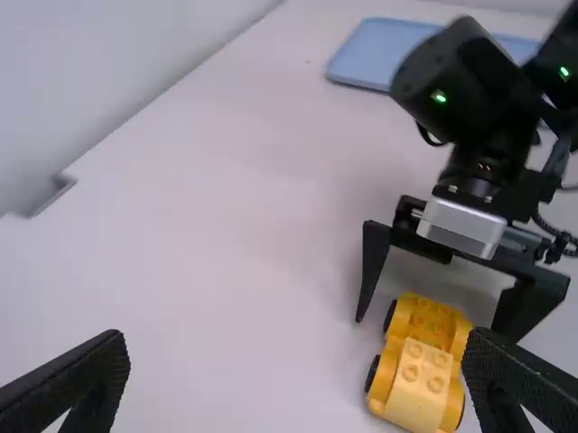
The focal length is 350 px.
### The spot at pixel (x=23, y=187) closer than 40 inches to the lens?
Yes.

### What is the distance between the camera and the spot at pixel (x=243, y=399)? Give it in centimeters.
24.8 centimeters, roughly.

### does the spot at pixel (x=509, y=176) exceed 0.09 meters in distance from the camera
Yes.

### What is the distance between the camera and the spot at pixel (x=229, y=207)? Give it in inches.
About 14.5 inches from the camera.

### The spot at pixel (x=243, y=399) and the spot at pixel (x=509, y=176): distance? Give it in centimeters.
Around 22.9 centimeters, point to point.

